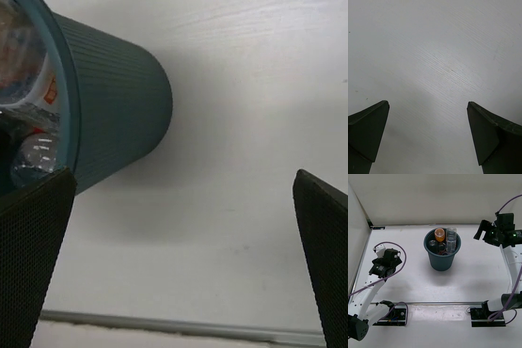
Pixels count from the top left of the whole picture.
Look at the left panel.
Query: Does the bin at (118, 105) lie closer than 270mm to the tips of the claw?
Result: Yes.
